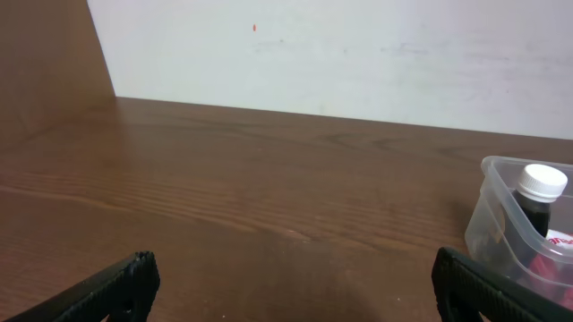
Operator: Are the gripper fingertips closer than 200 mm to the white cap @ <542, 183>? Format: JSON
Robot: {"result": false}
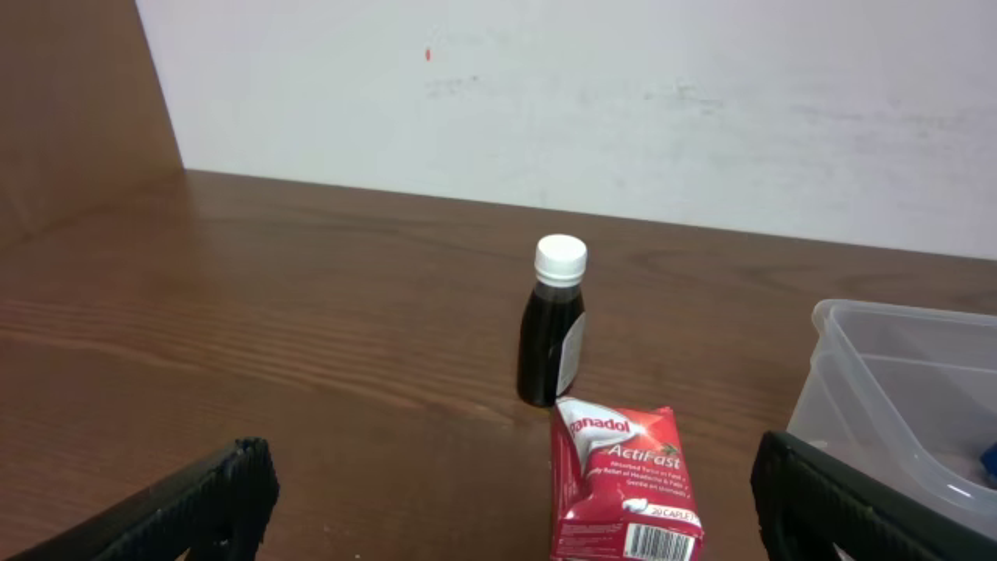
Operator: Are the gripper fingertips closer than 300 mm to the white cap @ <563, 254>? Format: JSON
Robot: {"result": true}
